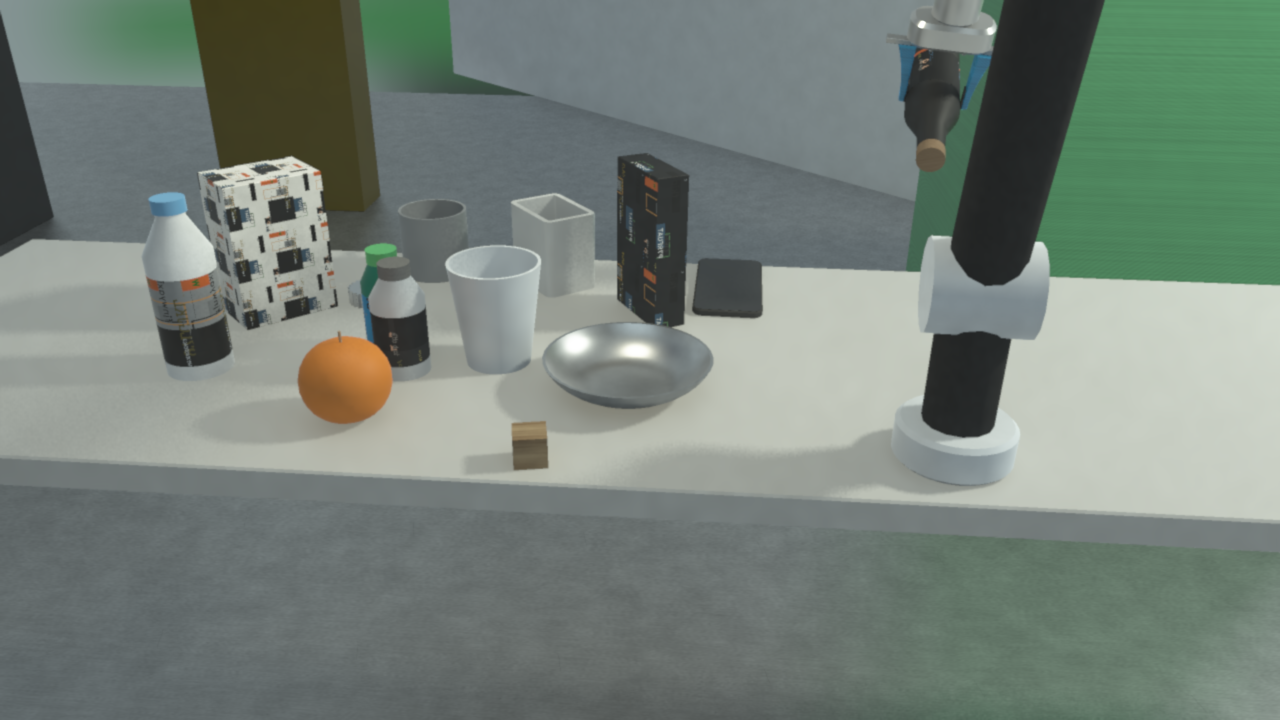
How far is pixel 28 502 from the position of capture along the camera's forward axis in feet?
6.465

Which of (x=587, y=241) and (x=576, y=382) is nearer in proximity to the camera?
(x=576, y=382)

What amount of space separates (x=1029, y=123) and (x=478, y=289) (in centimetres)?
49.1

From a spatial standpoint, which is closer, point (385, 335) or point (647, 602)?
point (385, 335)

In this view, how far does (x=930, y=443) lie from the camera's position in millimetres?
803

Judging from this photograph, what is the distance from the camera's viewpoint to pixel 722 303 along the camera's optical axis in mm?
1115

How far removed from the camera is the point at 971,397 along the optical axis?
0.792 metres

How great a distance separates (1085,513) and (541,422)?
436mm

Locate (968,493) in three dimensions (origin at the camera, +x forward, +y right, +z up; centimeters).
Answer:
(80.0, 26.1, -10.6)

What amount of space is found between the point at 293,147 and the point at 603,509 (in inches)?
120.55

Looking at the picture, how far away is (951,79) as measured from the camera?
1123mm

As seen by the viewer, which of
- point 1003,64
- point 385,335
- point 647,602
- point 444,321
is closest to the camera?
point 1003,64

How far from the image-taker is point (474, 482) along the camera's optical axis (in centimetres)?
81.0

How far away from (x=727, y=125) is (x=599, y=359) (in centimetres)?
357.2

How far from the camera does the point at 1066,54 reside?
0.620m

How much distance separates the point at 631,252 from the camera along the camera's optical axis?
1081mm

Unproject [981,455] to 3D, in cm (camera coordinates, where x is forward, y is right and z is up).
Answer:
(79.2, 26.9, -7.5)

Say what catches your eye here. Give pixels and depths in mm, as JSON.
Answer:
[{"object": "bowl", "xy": [627, 364], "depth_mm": 988}, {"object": "bottle", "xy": [185, 293], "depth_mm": 918}]
